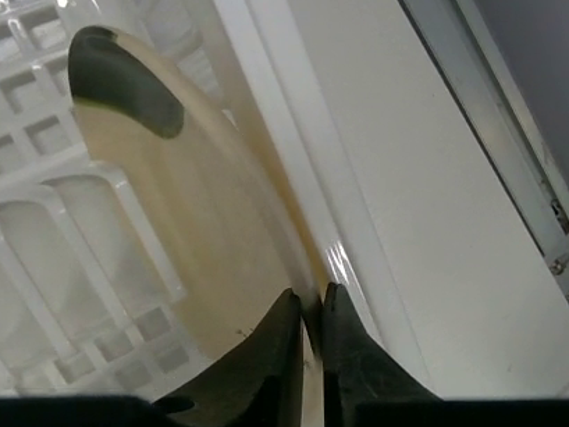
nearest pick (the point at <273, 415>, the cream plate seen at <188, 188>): the point at <273, 415>
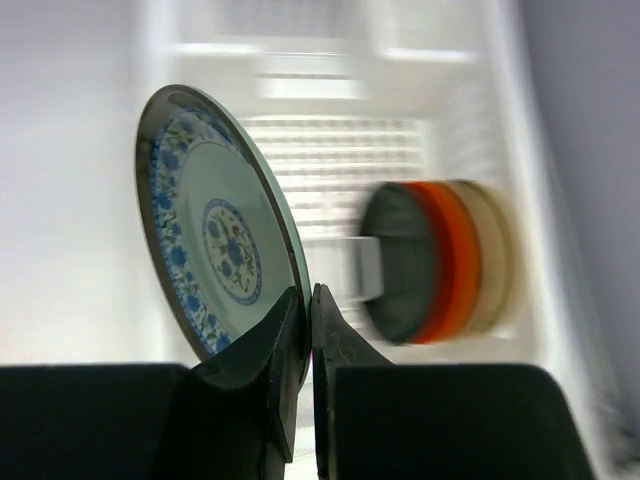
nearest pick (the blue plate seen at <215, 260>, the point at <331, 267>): the blue plate seen at <215, 260>
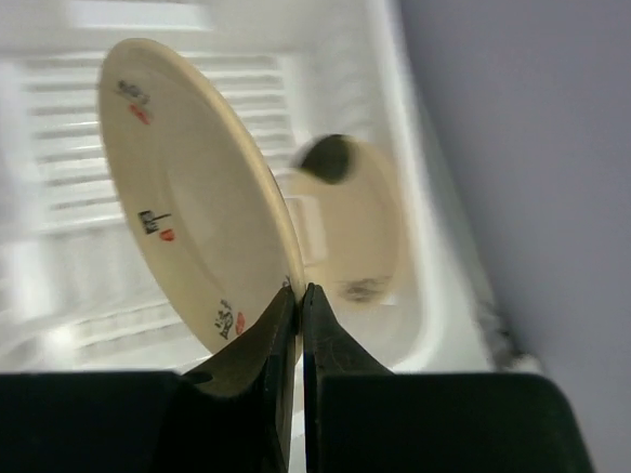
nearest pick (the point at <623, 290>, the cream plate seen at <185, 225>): the cream plate seen at <185, 225>
